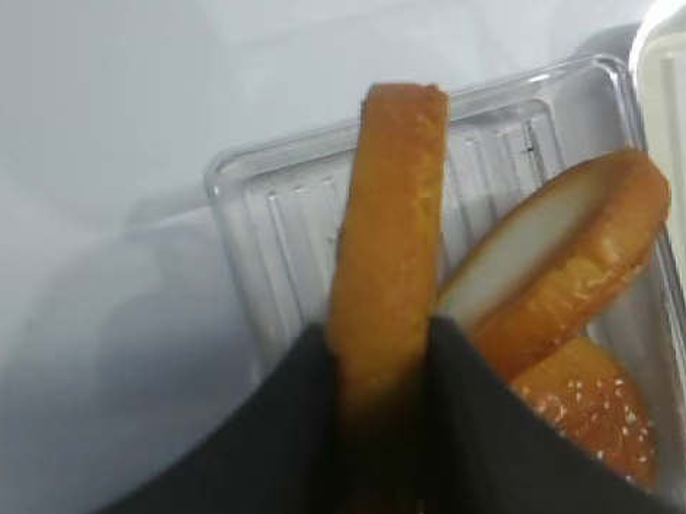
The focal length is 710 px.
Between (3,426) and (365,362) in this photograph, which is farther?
(3,426)

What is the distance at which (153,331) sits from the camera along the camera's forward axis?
0.264 meters

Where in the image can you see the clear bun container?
[255, 209]

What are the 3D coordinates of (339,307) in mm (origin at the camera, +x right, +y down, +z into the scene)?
(-1, 7, 104)

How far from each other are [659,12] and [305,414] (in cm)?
22.8

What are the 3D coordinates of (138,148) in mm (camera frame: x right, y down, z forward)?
(-73, -39, 258)

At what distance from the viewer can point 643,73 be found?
0.264m

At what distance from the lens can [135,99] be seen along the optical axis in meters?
0.256

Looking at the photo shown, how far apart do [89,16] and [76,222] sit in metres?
0.073

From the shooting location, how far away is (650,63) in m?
0.266

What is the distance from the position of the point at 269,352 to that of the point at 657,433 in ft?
0.483

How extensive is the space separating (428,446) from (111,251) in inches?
7.22

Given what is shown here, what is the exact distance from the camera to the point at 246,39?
0.257 m

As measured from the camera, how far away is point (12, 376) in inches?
10.29

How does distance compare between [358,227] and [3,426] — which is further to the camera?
[3,426]

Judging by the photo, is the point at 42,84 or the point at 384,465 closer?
the point at 384,465

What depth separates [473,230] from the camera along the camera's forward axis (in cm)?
26.8

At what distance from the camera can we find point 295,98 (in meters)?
0.260
